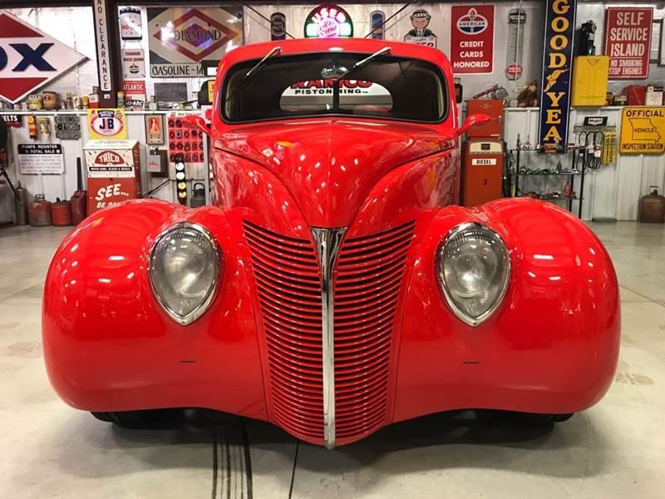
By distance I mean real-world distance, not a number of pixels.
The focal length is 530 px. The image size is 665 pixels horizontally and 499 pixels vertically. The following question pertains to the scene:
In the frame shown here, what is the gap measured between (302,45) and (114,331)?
174 centimetres

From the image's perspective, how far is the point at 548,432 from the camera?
2.01 m

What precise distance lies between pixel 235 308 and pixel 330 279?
333mm

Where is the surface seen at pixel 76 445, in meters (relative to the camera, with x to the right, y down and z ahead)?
(-0.95, 0.73, 1.98)

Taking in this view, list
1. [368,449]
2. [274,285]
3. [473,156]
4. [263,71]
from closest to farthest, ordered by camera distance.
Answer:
[274,285], [368,449], [263,71], [473,156]

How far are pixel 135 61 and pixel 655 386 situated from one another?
8.23 metres

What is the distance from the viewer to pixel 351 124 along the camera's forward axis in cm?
199

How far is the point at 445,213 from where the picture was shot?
177 centimetres

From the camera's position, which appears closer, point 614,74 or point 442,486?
point 442,486

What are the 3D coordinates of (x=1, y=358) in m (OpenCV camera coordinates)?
(-1.78, 0.58, 2.85)

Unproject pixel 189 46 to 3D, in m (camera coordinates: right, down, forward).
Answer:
(-2.23, -3.14, 8.23)

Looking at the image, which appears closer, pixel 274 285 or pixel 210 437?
pixel 274 285

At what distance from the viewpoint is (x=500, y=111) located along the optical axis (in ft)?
24.5

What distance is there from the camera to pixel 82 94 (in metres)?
8.42

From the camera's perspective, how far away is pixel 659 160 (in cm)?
802

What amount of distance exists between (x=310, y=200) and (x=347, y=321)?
373 millimetres

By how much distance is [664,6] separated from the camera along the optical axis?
7.94 meters

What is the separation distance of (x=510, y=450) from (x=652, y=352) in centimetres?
148

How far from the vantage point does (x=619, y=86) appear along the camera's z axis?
811cm

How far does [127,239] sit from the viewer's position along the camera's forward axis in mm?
1720

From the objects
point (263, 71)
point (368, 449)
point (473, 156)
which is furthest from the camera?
point (473, 156)

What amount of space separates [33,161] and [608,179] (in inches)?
350
